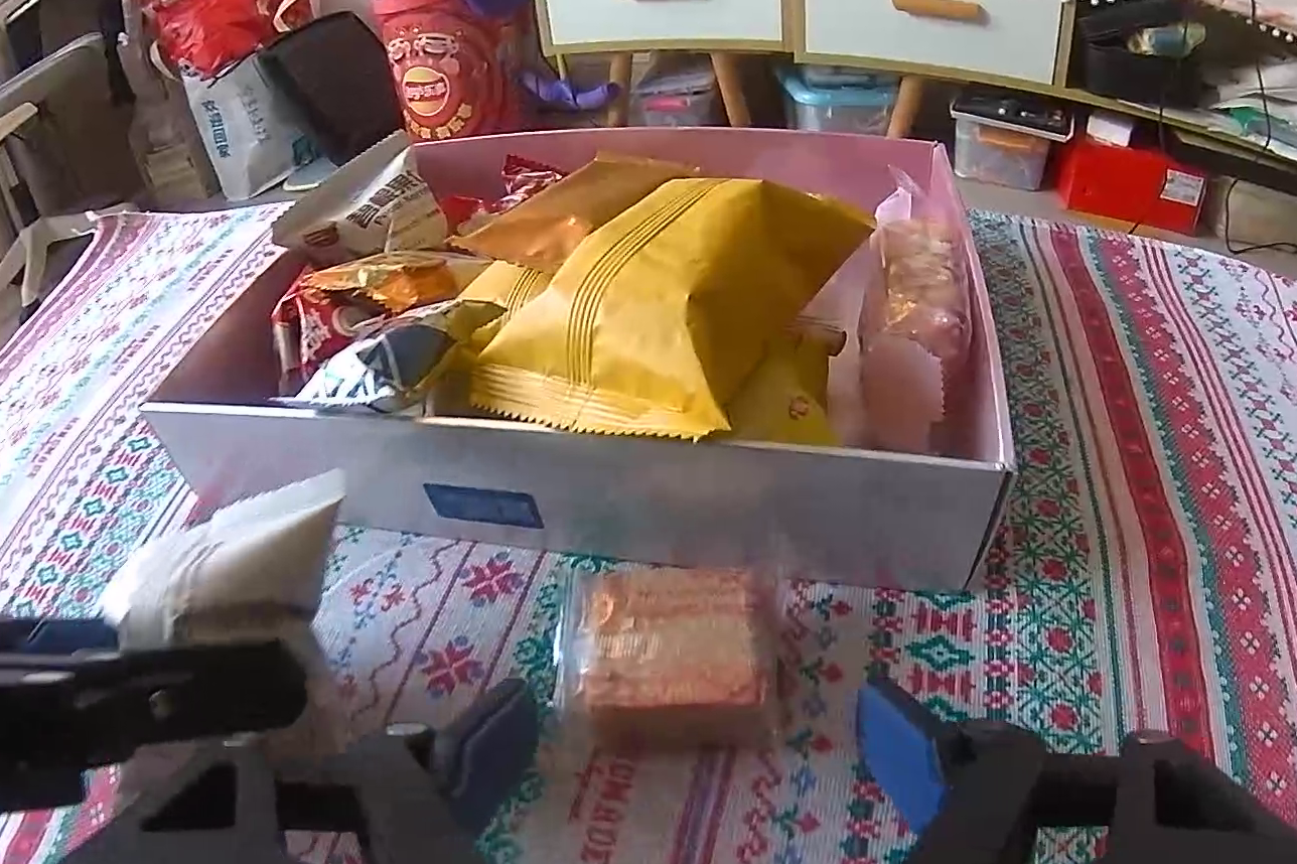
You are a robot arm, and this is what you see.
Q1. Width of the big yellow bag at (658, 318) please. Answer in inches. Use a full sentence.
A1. For the big yellow bag at (658, 318), the width is 2.0 inches.

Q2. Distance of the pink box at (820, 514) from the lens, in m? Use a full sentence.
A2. The distance between the lens and the pink box at (820, 514) is 0.168 metres.

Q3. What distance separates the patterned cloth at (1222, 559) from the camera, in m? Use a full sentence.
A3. From where the picture was taken, the patterned cloth at (1222, 559) is about 0.183 metres away.

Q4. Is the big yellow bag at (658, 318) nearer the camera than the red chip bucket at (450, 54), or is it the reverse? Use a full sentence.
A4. Of the big yellow bag at (658, 318) and the red chip bucket at (450, 54), the lower depth value goes to the big yellow bag.

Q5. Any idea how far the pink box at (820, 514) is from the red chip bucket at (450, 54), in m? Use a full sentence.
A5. The segment joining the pink box at (820, 514) and the red chip bucket at (450, 54) has a length of 1.286 metres.

